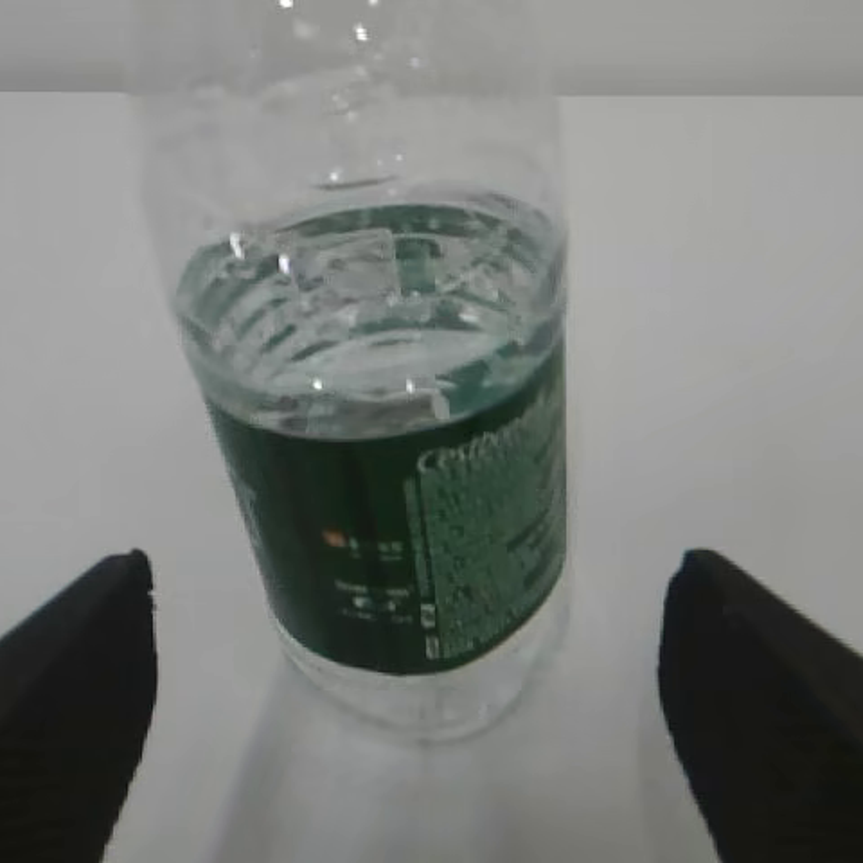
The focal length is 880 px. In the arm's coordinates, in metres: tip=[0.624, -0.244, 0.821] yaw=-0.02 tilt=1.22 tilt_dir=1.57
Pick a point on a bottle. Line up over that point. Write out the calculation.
Bottle: pixel (353, 187)
Going straight down, the gripper lands at: (422, 778)
Error right in the picture ≈ -0.019 m
Error up in the picture ≈ 0.229 m
Picture right, in the arm's axes = (cos(yaw), sin(yaw)) = (cos(-0.02), sin(-0.02)) = (1.000, -0.020)
Picture up, in the arm's axes = (-sin(yaw), cos(yaw)) = (0.020, 1.000)
Move = error right * picture right + error up * picture up = -0.019 * (1.000, -0.020) + 0.229 * (0.020, 1.000) = (-0.014, 0.229) m
New position = tip + move = (0.624, -0.244) + (-0.014, 0.229) = (0.610, -0.015) m
Distance to move = sqrt((-0.014)^2 + 0.229^2) = 0.229 m
Lined up before moving (within 0.02 m)? 0.229 >= 0.02, so no
